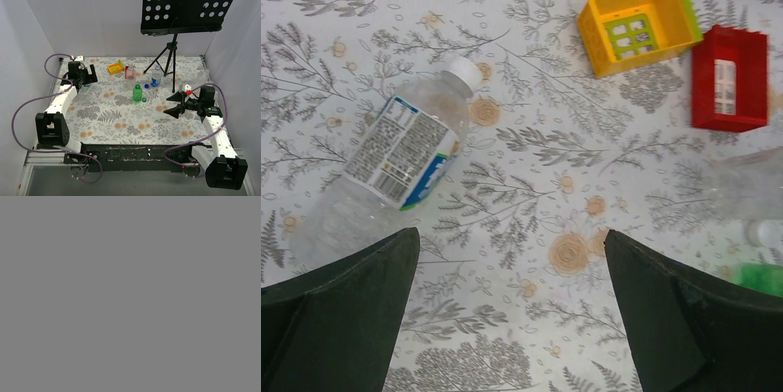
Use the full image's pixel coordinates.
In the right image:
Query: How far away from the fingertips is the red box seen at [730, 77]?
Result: 0.35m.
